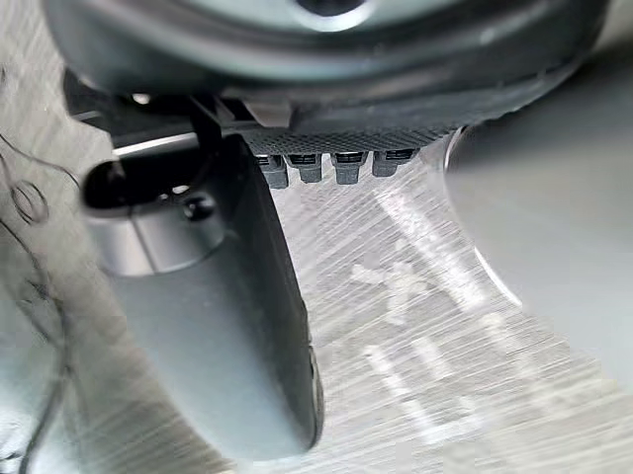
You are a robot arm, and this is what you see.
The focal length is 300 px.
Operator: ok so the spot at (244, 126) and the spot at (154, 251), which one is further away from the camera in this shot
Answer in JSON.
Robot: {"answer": "spot at (244, 126)"}
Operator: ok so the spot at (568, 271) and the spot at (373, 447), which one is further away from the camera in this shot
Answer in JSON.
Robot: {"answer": "spot at (373, 447)"}
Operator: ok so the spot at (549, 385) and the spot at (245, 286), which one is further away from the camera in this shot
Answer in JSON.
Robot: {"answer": "spot at (549, 385)"}
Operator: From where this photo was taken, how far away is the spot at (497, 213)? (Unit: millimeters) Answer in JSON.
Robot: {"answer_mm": 140}
